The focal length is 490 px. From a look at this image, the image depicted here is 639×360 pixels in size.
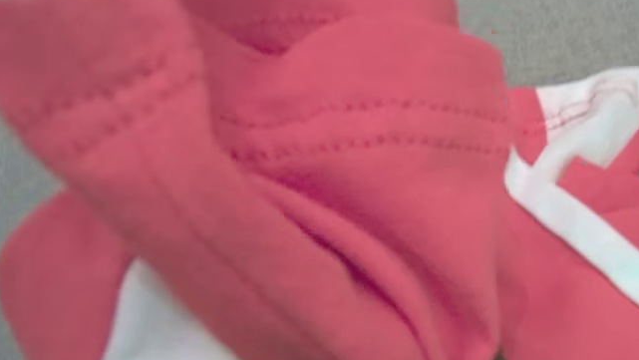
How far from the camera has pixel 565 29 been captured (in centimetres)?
23.9

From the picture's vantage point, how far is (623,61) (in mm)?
231

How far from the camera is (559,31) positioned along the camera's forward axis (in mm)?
239

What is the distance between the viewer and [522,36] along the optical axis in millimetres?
242
